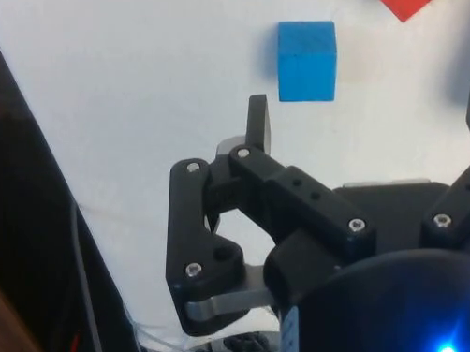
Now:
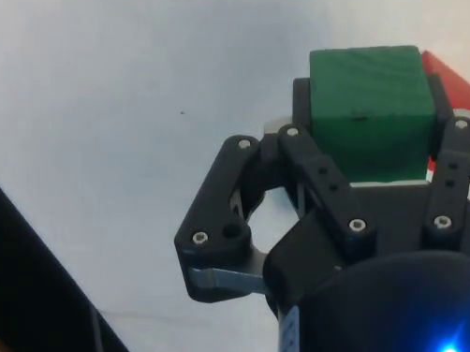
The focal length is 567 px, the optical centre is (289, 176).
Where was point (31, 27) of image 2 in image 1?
out of view
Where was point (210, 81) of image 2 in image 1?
out of view
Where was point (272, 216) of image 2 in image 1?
[249, 84]
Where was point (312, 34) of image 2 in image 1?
out of view
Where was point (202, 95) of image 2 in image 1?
out of view
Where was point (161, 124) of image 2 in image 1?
out of view
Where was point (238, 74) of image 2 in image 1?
out of view
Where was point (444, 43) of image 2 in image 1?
out of view
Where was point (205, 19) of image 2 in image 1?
out of view
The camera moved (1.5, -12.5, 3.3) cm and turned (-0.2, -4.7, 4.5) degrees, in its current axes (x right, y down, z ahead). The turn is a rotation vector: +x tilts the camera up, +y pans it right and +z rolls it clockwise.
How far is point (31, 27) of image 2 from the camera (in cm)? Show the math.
Match in image 1: out of view, so can't triangulate
Estimated depth ≈ 37.6 cm
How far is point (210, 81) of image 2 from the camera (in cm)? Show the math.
Match in image 1: out of view, so can't triangulate
Estimated depth ≈ 40.5 cm
